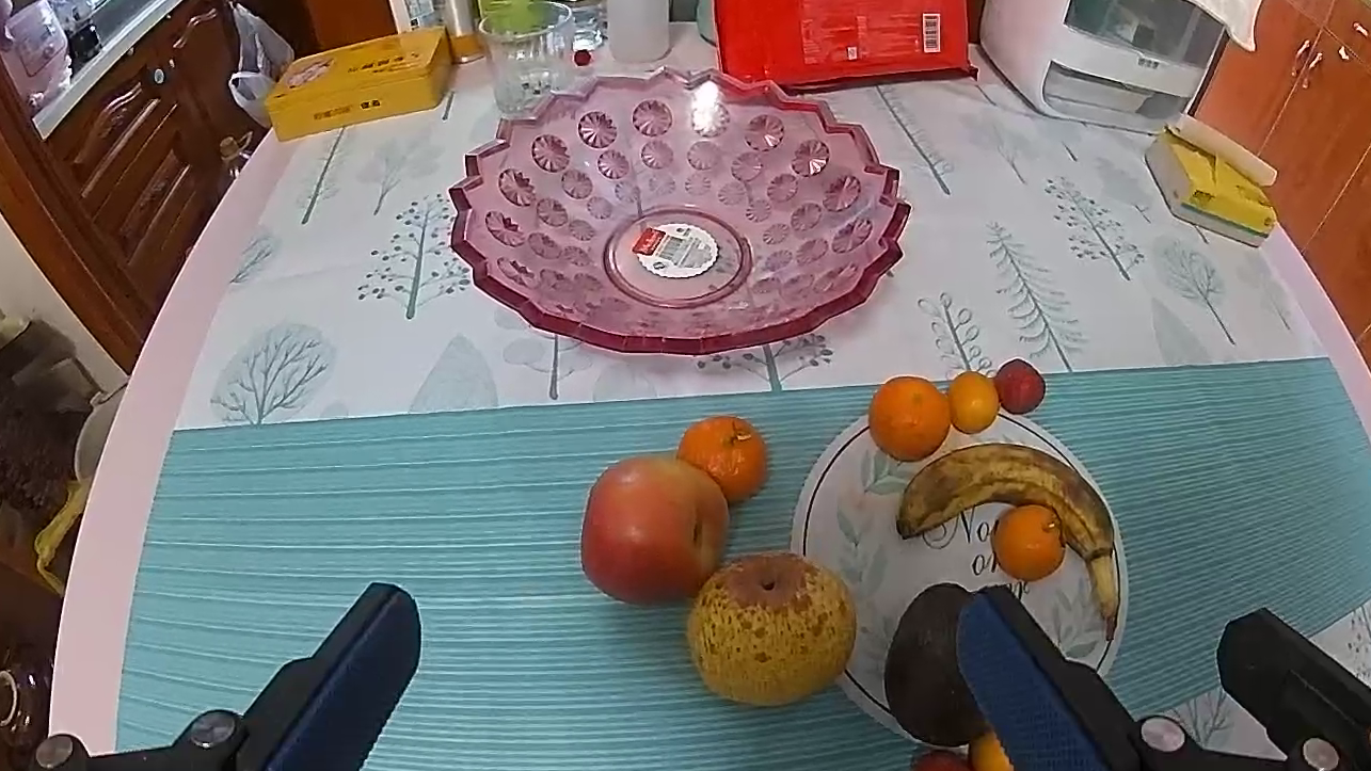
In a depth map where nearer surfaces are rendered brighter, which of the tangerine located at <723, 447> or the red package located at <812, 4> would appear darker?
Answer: The red package
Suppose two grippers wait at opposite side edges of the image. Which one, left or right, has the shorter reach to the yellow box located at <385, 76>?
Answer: Left
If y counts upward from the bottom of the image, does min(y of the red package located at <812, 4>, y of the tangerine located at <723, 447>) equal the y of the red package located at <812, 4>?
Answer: No
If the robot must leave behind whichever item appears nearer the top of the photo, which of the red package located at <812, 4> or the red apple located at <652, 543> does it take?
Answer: The red apple
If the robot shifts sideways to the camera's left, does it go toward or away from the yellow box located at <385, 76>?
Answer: Toward
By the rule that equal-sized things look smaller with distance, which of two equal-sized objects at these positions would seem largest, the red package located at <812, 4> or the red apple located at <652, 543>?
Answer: The red apple
